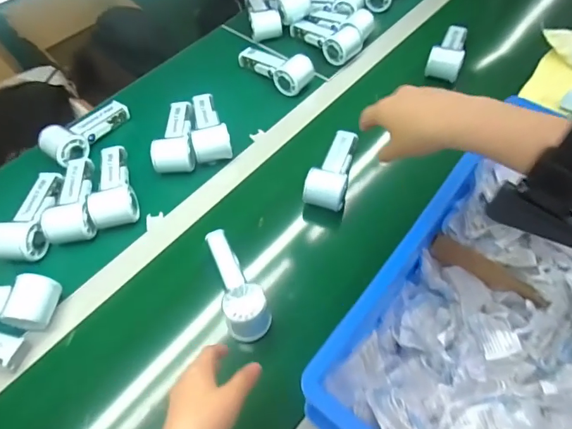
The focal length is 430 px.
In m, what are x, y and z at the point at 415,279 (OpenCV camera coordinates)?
(0.170, 0.086, 0.564)

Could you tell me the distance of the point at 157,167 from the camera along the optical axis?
0.686 m

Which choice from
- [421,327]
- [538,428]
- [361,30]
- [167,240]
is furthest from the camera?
[361,30]

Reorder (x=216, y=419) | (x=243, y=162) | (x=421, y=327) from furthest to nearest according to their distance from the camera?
(x=243, y=162), (x=421, y=327), (x=216, y=419)

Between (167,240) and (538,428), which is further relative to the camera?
(167,240)

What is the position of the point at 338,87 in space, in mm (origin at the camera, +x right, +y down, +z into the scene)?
(97, -238, 803)

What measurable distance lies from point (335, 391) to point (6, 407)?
0.505 m

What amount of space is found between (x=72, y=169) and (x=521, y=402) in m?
0.692

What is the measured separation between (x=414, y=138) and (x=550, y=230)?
123 millimetres

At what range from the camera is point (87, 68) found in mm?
938

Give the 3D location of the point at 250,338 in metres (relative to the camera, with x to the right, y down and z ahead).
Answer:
(-0.046, 0.160, 0.557)

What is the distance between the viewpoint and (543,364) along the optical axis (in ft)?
1.520

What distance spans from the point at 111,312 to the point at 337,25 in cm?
68.3

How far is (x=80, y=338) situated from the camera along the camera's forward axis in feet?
2.067

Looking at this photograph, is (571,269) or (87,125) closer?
(571,269)

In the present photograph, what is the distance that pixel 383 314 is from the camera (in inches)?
19.03

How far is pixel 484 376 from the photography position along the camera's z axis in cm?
46.2

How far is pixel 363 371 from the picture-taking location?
1.495 feet

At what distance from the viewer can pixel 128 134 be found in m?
0.771

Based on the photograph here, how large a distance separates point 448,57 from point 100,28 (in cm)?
71.6

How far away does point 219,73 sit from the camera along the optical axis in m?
0.849

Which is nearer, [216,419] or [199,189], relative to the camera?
[216,419]

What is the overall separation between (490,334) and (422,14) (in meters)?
0.735
